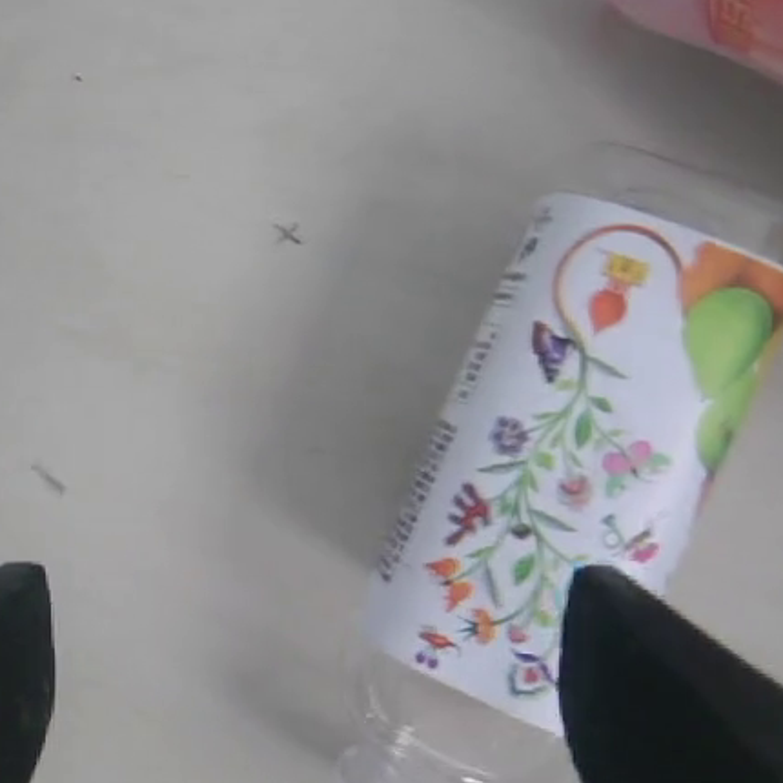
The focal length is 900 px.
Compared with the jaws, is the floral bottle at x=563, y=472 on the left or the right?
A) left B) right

B

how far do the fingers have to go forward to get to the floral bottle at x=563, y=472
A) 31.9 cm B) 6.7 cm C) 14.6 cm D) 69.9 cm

B

